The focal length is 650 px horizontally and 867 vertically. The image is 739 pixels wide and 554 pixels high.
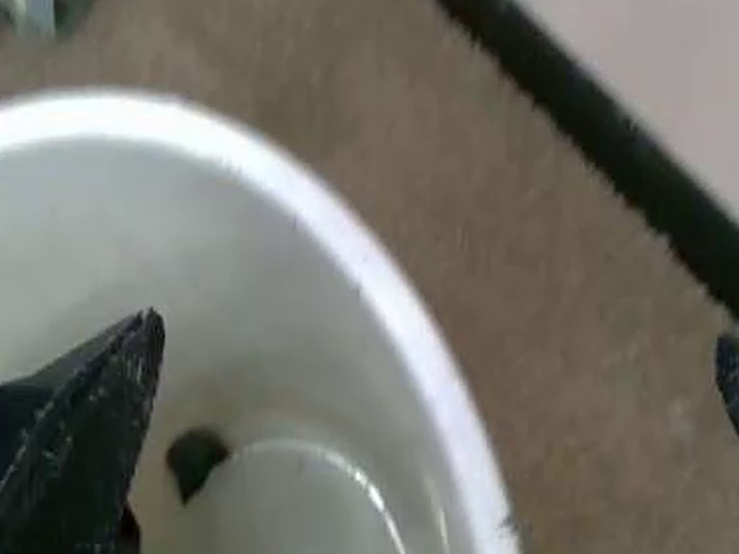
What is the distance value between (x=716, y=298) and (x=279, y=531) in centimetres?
30.4

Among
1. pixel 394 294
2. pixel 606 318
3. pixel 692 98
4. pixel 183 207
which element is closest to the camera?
pixel 394 294

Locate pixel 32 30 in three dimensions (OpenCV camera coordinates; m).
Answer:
(-0.280, -0.153, 0.533)

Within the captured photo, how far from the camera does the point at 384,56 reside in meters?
0.50

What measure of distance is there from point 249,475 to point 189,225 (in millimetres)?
224

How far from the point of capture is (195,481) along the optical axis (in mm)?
411

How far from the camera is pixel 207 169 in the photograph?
0.19 m

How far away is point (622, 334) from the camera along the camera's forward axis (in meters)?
0.43

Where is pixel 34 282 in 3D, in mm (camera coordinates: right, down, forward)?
(-120, 2, 227)

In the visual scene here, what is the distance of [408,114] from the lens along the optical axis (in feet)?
1.59

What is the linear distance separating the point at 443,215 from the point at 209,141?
0.29 m

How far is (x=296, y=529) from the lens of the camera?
40.1cm

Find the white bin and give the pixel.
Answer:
[322,441]

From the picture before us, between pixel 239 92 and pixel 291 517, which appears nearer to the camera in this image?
pixel 291 517

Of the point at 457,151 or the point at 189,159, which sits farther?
the point at 457,151

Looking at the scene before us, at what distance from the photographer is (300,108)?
494mm

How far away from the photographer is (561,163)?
462 millimetres

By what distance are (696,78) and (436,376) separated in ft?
0.84
